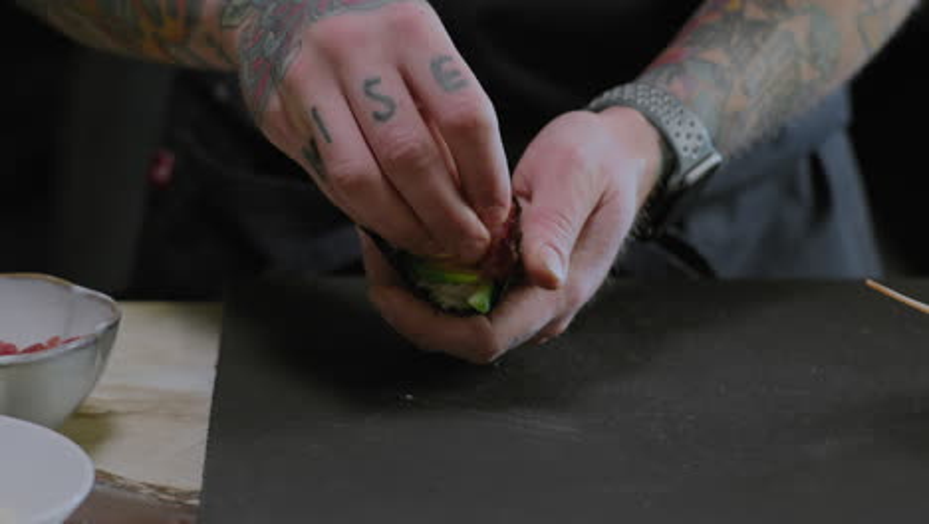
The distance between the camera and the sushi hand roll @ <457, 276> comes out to 88cm.
